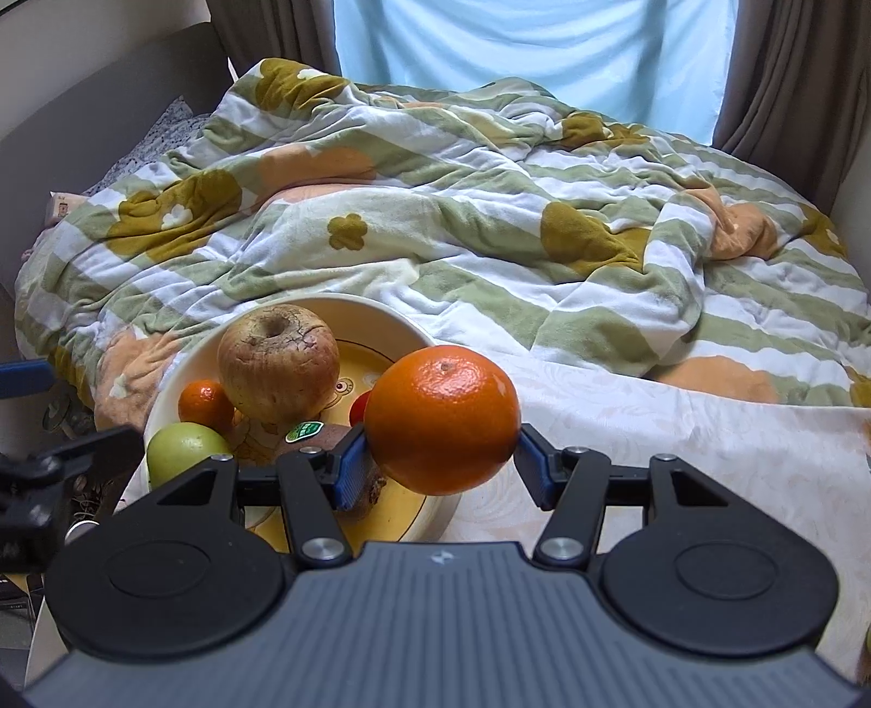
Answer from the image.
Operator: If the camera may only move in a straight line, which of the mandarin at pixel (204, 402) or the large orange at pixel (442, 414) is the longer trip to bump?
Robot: The mandarin.
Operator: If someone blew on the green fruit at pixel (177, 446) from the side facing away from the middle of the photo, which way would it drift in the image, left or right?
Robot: Right.
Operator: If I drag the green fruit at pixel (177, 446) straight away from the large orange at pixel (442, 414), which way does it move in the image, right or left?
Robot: Left.
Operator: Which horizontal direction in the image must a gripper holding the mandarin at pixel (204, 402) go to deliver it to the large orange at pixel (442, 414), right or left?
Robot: Right.
